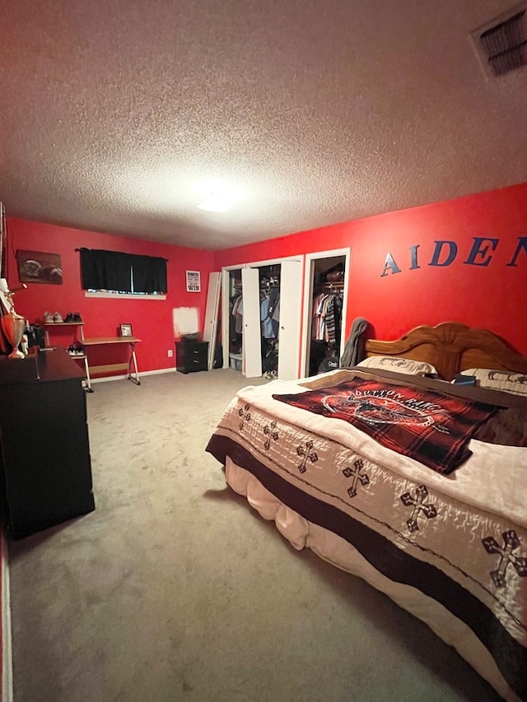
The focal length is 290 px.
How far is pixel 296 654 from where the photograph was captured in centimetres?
108

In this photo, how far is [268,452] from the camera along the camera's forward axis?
5.71 ft

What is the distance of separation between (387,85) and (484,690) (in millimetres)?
2393

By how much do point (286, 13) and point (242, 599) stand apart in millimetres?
2275

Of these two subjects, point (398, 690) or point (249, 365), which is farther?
point (249, 365)

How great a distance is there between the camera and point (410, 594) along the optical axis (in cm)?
118

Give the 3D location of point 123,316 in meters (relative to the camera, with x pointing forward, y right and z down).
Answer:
(4.73, -2.30, -0.57)

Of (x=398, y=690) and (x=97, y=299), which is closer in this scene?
(x=398, y=690)

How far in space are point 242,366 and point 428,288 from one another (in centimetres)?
325

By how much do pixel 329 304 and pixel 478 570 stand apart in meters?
3.36

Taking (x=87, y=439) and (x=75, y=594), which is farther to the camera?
(x=87, y=439)

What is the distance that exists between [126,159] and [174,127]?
63 cm

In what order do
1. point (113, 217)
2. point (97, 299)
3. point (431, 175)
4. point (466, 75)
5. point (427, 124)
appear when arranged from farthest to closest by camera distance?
point (97, 299)
point (113, 217)
point (431, 175)
point (427, 124)
point (466, 75)

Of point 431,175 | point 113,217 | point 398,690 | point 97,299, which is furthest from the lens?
point 97,299

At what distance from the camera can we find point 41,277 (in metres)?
3.94

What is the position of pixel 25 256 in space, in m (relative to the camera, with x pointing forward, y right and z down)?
(3.81, -3.15, -1.25)

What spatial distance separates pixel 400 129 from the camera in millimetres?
1643

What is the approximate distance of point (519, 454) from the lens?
1.31 m

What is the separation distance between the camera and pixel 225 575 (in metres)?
1.39

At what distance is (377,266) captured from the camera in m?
3.34

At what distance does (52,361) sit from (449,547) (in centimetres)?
247

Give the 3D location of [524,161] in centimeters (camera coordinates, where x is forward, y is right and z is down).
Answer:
(198, 180, -130)

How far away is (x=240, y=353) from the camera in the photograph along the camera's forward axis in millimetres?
5695
